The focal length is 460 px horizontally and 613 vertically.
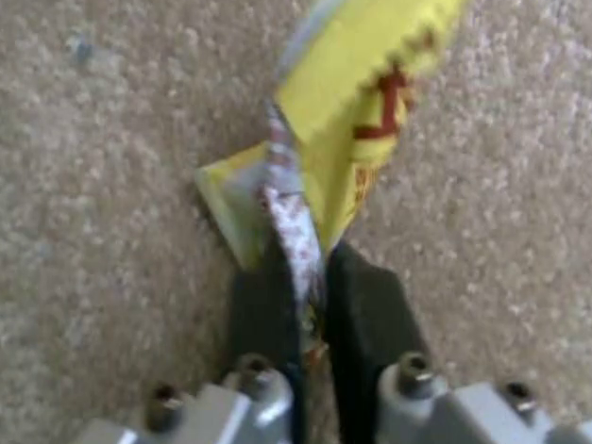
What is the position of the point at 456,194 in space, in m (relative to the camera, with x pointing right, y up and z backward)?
(0.047, 0.006, -0.140)

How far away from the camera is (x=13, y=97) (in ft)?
0.447

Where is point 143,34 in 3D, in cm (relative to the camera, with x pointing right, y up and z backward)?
(-4.9, 4.5, -14.8)

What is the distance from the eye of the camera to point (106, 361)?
0.115 metres

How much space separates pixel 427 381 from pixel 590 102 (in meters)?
0.112

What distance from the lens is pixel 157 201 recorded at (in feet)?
0.428

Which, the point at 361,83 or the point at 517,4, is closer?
the point at 361,83

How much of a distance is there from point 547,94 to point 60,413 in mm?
161

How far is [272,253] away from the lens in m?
0.121

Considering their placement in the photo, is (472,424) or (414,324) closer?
(472,424)

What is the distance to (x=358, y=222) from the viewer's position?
0.438 ft

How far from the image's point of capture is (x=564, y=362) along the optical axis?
126 mm

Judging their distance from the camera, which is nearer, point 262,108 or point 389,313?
point 389,313

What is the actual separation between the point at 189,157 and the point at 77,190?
0.033 meters

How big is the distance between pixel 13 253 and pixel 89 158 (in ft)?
0.094

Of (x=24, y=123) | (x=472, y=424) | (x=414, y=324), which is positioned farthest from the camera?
(x=24, y=123)

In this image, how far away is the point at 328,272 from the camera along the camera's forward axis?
121 millimetres

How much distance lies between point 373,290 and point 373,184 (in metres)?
0.035

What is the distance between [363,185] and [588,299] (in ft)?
0.230

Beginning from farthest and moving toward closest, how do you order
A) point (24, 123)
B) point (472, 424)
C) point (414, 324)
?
1. point (24, 123)
2. point (414, 324)
3. point (472, 424)

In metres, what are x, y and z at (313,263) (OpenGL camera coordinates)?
(0.005, -0.008, -0.120)

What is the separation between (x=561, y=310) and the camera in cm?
13.1

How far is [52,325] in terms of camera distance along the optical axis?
11.6 cm
